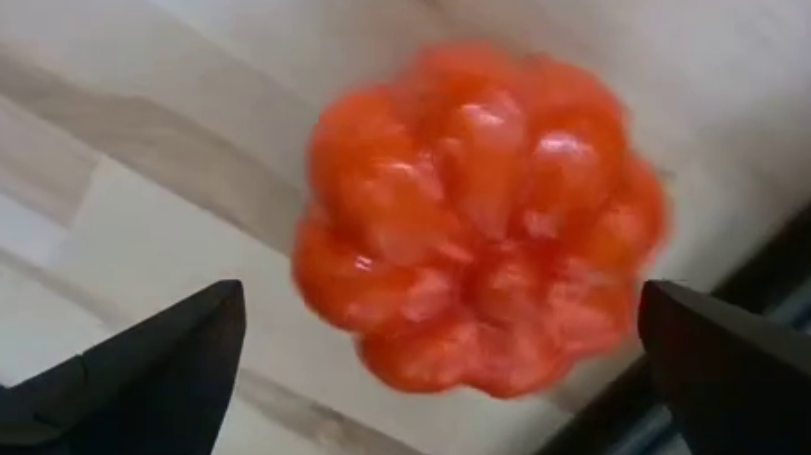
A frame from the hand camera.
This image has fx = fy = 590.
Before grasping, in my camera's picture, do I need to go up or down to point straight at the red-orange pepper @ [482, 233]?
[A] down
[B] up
B
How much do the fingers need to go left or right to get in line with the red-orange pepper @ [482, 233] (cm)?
right: 0.5 centimeters
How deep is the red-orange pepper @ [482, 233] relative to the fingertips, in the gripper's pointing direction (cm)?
0.7 centimeters
